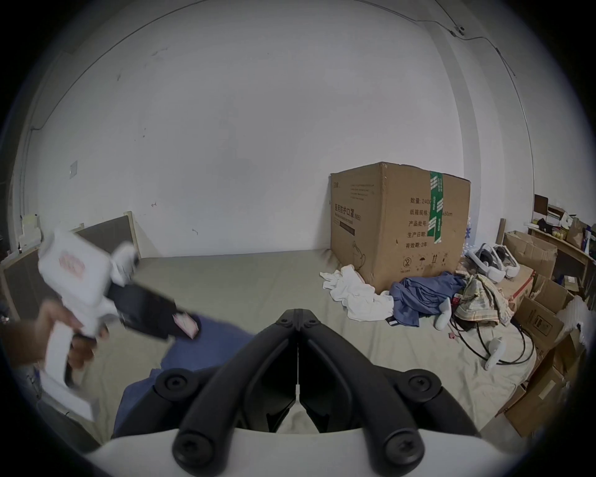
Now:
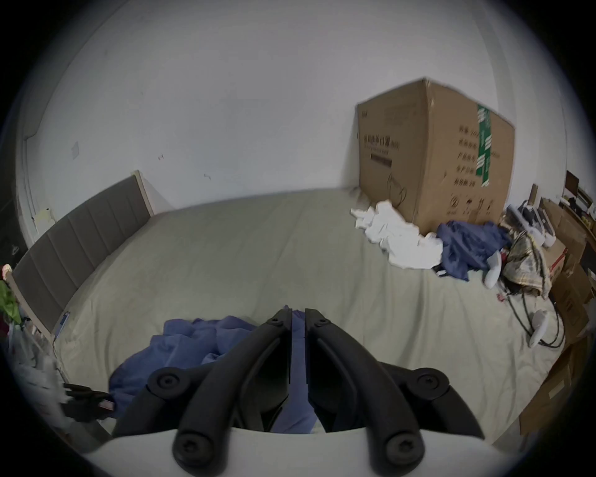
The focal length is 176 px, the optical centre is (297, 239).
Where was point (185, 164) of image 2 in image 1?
[176, 215]
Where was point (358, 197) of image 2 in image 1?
[329, 259]
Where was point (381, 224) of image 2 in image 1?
[343, 285]
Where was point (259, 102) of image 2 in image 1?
[247, 168]
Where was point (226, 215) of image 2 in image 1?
[211, 270]
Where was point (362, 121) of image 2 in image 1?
[334, 190]
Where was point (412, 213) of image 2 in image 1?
[369, 275]
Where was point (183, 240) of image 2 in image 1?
[173, 290]
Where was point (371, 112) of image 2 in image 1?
[341, 184]
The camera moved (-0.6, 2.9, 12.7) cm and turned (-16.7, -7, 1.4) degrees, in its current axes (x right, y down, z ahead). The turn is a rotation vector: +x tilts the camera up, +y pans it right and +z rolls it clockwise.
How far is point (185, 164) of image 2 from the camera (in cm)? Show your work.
In image 1: (176, 215)
Lens distortion: too large to triangulate
Depth ~ 91.8 cm
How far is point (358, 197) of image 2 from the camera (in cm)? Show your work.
In image 1: (329, 259)
Lens distortion: small
With the camera's turn undone = (329, 259) rotated by (16.7, 7, -1.4) degrees = (352, 206)
Disparity in y = 206 - 197 = 9 px, too small to triangulate
Depth ~ 83.5 cm
